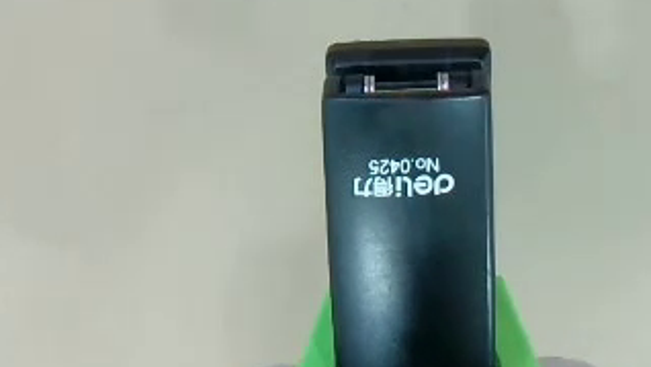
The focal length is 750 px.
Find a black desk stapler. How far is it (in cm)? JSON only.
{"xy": [408, 288], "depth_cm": 11.2}
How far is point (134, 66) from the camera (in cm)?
29.4
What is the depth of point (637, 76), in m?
0.286
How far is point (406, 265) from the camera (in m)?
0.111
